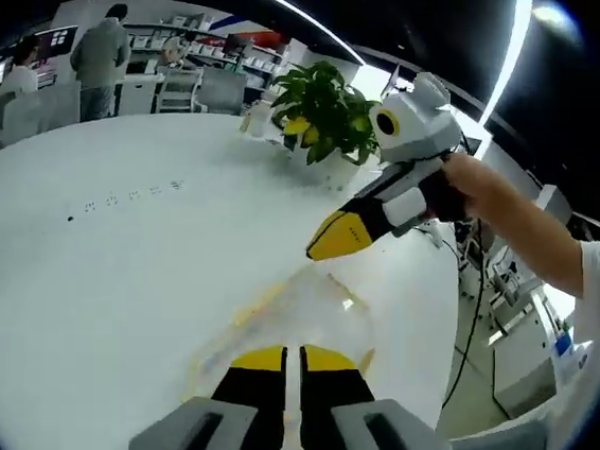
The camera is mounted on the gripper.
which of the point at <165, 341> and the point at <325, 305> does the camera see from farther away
the point at <325, 305>
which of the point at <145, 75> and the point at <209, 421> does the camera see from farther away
the point at <145, 75>
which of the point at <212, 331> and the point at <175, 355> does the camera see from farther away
the point at <212, 331>
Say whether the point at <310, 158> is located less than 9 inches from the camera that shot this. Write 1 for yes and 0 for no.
0
